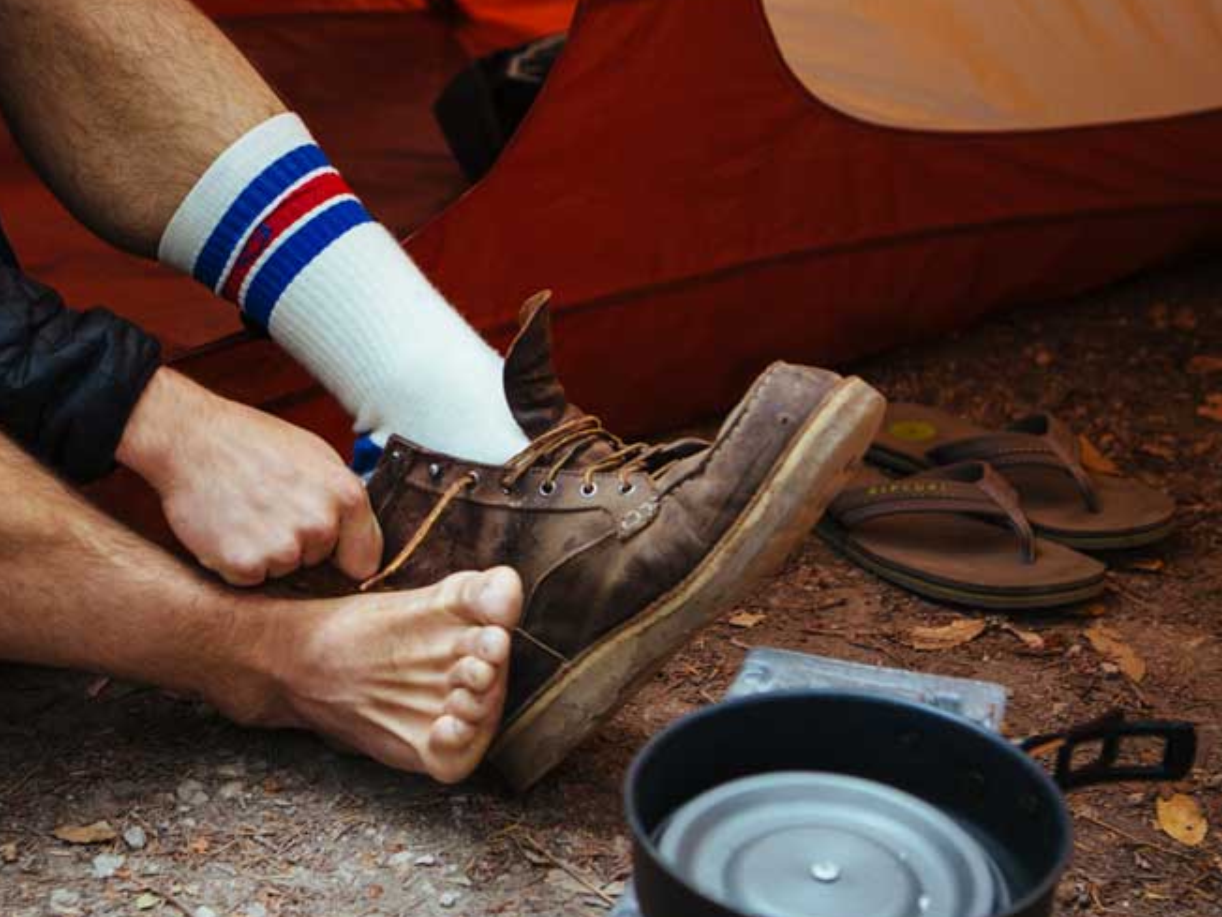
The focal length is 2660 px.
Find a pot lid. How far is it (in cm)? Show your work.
Position in the image: (833, 856)
Endpoints: (662, 829), (1003, 887)
Span in the image = sqrt((1003 - 662)**2 + (887 - 829)**2) = 346 px
Physical span ~ 14.8 cm
Depth = focal length * physical span / span in the image = 2660 * 14.8 / 346 = 113.8 cm
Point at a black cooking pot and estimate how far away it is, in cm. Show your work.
Position in the image: (861, 852)
Endpoints: (636, 874), (1189, 766)
Span in the image = sqrt((1189 - 636)**2 + (874 - 766)**2) = 563 px
Physical span ~ 24.0 cm
Depth = focal length * physical span / span in the image = 2660 * 24.0 / 563 = 113.4 cm
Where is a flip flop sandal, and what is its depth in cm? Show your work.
Position in the image: (1031, 473)
Endpoints: (885, 417), (1172, 529)
Span in the image = sqrt((1172 - 885)**2 + (529 - 417)**2) = 308 px
Physical span ~ 19.0 cm
Depth = focal length * physical span / span in the image = 2660 * 19.0 / 308 = 164.1 cm
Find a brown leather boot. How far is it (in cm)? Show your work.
Position in the image: (617, 533)
Endpoints: (379, 582), (883, 411)
Span in the image = sqrt((883 - 379)**2 + (582 - 411)**2) = 532 px
Physical span ~ 25.6 cm
Depth = focal length * physical span / span in the image = 2660 * 25.6 / 532 = 128.0 cm
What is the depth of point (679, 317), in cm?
172.9
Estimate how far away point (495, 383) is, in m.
1.342
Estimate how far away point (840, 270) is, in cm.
179.2
